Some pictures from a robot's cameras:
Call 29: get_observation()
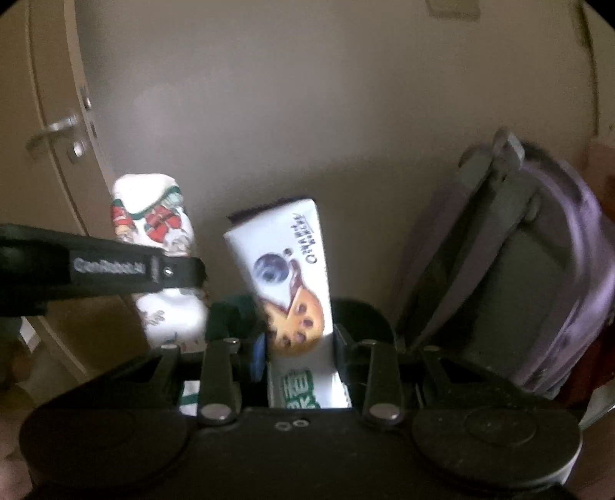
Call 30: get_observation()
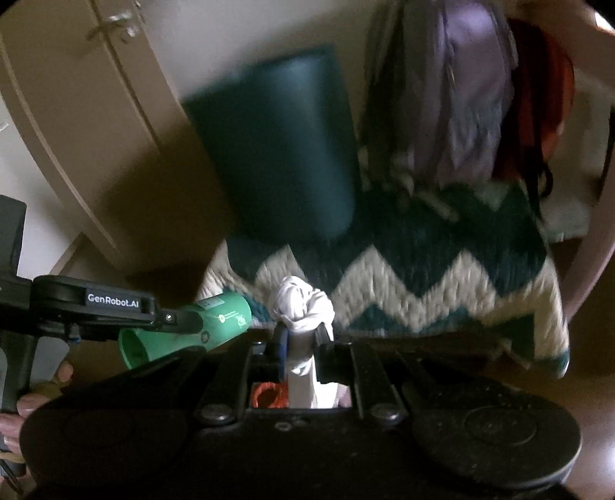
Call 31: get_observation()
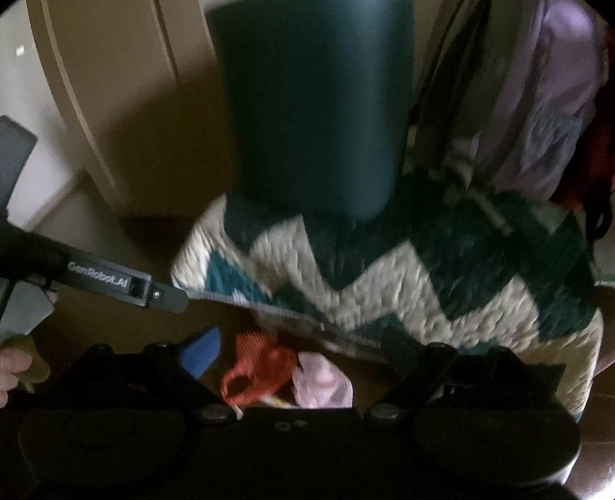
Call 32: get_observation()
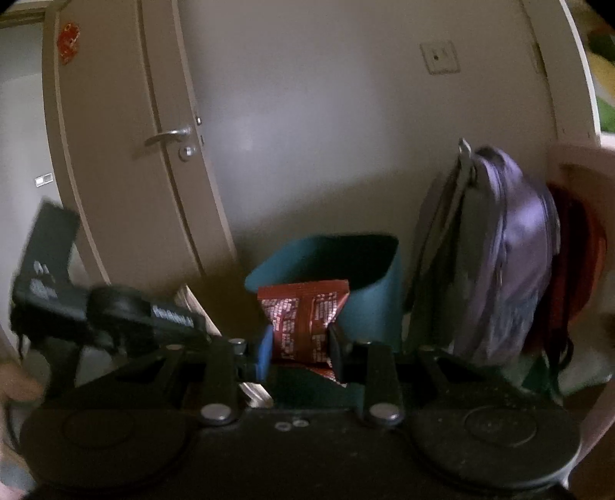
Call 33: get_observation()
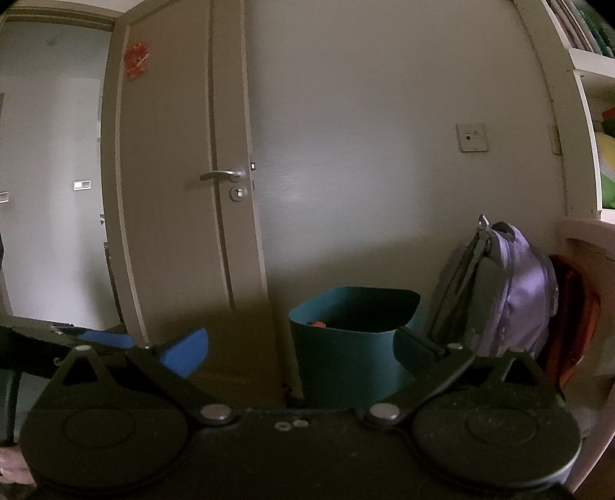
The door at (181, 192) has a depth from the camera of 92.7 centimeters.
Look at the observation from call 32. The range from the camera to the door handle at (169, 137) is 70.4 centimeters.
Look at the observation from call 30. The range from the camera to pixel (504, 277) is 33.3 centimeters.
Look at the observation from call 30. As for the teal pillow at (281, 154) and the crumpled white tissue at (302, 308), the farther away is the teal pillow.
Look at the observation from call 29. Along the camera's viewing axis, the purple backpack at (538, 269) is 17.8 centimeters out.
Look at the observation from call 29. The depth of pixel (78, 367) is 83.2 centimeters.
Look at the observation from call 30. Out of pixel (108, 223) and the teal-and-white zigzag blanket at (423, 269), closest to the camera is the teal-and-white zigzag blanket at (423, 269).
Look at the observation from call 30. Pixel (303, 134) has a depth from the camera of 33.1 centimeters.
